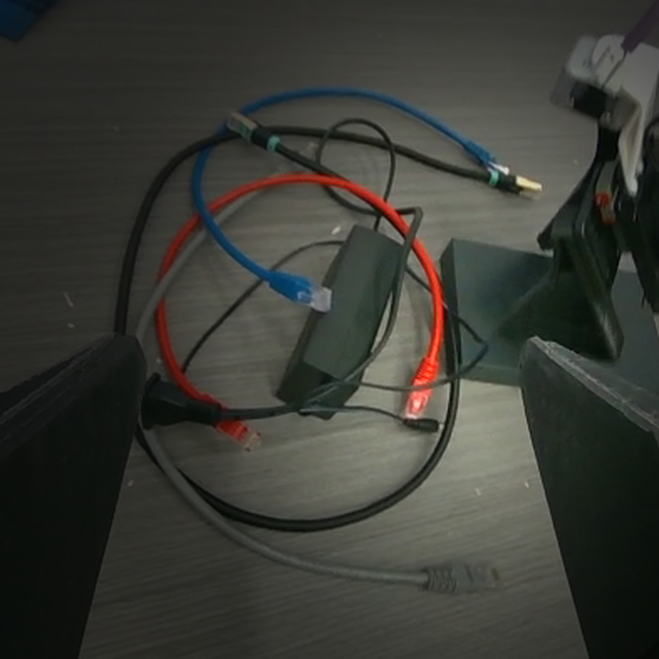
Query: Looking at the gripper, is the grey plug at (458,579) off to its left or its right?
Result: right
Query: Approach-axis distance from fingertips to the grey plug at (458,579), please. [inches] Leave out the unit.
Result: 0.8
